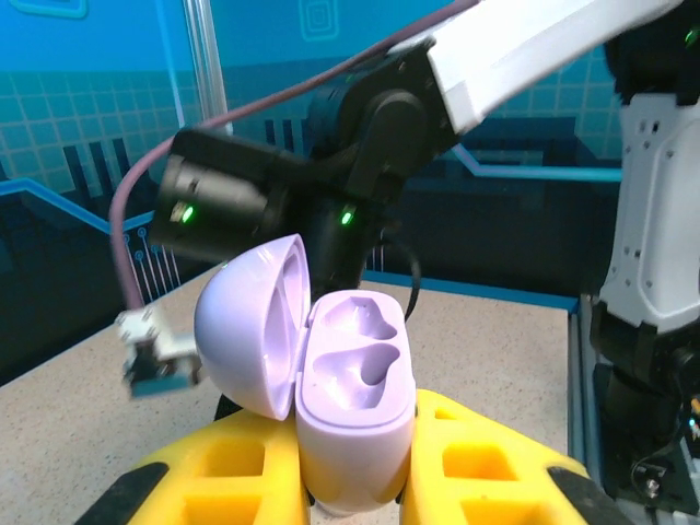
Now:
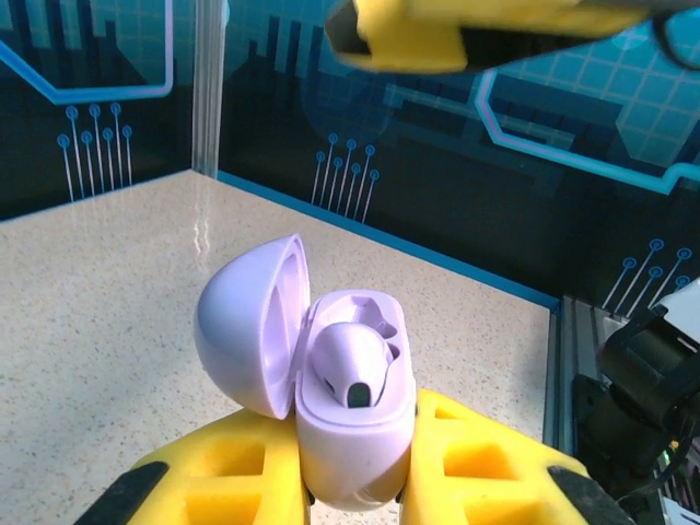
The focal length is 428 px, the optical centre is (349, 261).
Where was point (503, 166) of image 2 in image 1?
[489, 193]
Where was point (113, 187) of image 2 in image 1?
[166, 291]
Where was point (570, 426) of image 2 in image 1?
[594, 410]
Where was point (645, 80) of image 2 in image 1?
[587, 92]
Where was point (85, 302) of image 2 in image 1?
hidden
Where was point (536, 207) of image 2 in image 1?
[529, 221]
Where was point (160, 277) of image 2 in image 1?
hidden
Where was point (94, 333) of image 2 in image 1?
[170, 410]
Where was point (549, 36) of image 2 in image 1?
moved
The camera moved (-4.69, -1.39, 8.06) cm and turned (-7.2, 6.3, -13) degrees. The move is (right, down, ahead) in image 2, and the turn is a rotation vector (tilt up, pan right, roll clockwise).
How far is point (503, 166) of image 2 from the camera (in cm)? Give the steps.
Same point in image 1: (489, 193)
Lens distortion: small
Without the rotation = (489, 193) rotated by (7.2, -6.3, 13) degrees = (459, 168)
Parallax in x = 459 − 503 = -44 px
Pixels from centre = 459 − 349 = 110 px
Depth = (focal length × move right − pixels from centre × move ahead) / parallax = (428 × (-4.69) − 110 × 8.06) / (-44) = (-2007.32 − 886.6) / (-44) = -2893.92 / (-44) = 65.8 cm
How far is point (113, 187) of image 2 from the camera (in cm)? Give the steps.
Same point in image 1: (166, 291)
Lens distortion: small
Without the rotation = (166, 291) rotated by (7.2, -6.3, 13) degrees = (111, 188)
Parallax in x = 111 − 113 = -2 px, too small to triangulate
Estimated depth ≈ 73.1 cm
